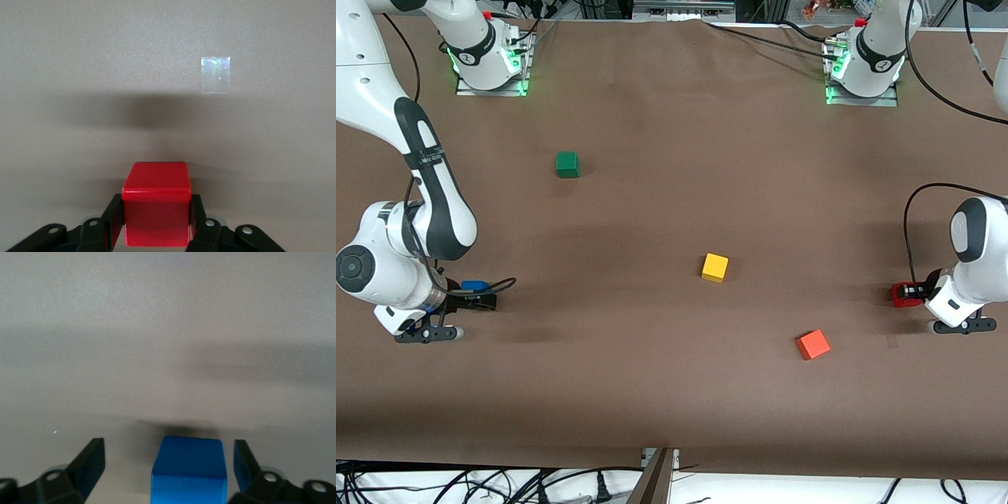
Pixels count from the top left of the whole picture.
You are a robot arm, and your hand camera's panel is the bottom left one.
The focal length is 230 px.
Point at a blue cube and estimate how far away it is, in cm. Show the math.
Location: (188, 468)
Edges: (152, 470), (226, 470)
Size in pixels = 226 - 152 = 74 px
Actual size ~ 4.7 cm
Distance = focal length * actual size / size in pixels = 230 * 4.7 / 74 = 14.6 cm
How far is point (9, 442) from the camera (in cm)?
20.3
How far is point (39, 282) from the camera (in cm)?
17.7
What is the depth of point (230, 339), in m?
0.17
